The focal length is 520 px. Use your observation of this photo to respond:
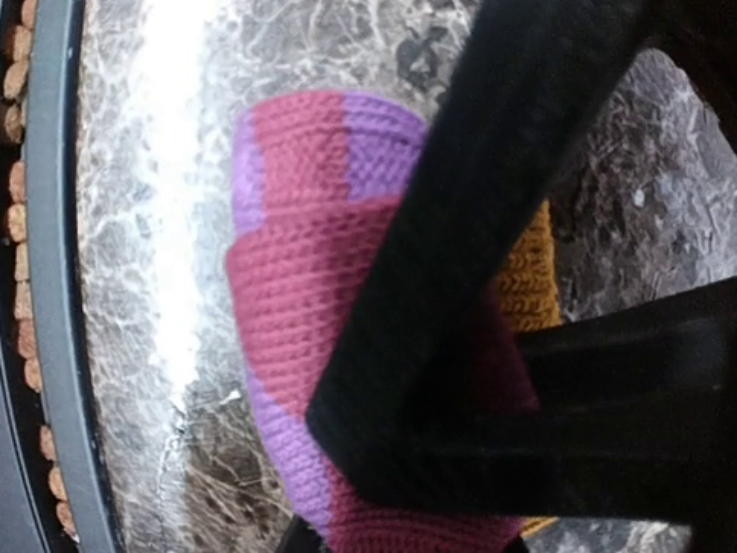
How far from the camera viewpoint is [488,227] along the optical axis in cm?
3.5

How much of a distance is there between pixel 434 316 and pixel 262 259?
1.04 inches

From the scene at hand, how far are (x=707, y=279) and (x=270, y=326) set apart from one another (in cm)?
9.1

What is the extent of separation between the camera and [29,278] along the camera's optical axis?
83 millimetres

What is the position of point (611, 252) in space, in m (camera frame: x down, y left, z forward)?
(-0.005, -0.047, 0.093)

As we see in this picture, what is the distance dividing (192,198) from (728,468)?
0.083 m

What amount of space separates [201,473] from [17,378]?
43mm

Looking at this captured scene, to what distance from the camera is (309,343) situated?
0.198 ft

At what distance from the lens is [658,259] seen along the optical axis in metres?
0.094

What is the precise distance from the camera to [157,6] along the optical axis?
0.079 meters

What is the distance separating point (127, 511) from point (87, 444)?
0.016 meters

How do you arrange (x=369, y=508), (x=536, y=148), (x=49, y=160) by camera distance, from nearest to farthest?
(x=536, y=148), (x=369, y=508), (x=49, y=160)

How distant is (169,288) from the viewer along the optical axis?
86 millimetres

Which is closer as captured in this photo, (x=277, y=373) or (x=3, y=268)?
(x=277, y=373)

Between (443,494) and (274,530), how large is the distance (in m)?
0.056

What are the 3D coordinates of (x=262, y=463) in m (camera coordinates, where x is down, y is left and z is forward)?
(0.035, 0.020, 0.091)

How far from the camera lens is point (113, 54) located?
0.080 m

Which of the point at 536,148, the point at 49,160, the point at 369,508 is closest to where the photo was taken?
the point at 536,148

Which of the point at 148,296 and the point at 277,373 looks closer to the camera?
the point at 277,373

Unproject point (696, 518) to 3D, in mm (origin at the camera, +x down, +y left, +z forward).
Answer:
(20, -27, 33)

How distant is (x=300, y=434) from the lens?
0.204ft

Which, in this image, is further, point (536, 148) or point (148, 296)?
point (148, 296)

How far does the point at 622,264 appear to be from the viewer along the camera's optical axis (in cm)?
9.3
